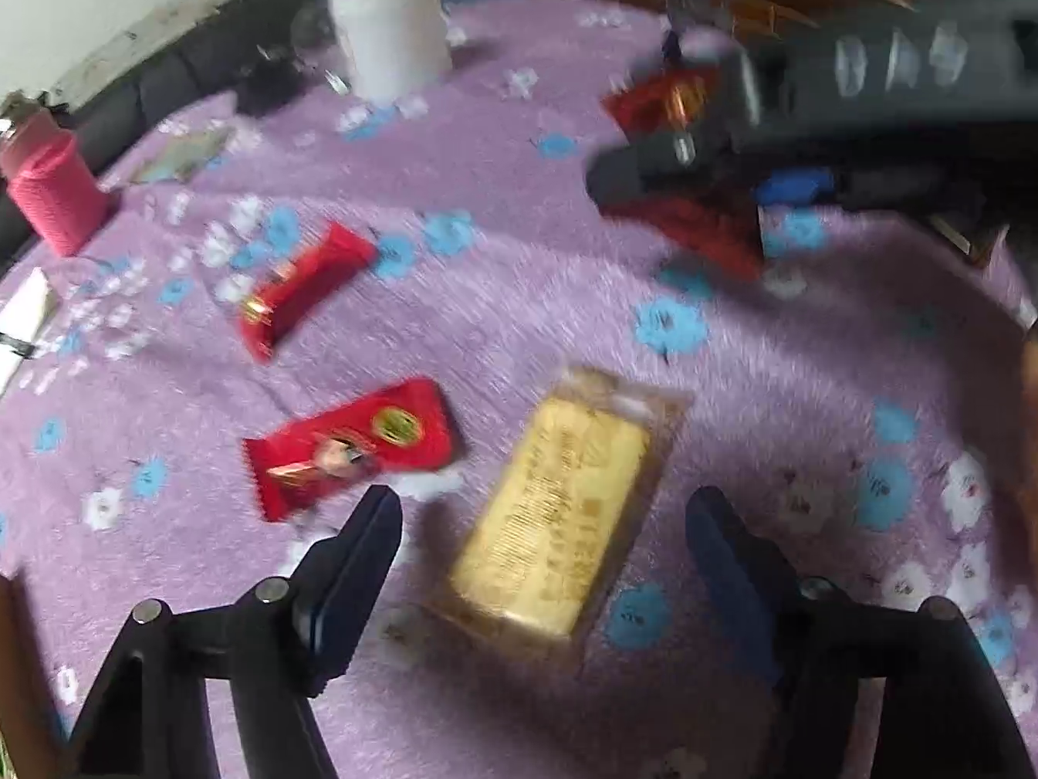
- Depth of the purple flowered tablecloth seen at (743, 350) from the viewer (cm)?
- Somewhere near 14 centimetres.
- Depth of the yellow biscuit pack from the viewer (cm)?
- Somewhere near 13 centimetres.
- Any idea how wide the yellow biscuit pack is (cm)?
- 4 centimetres wide.
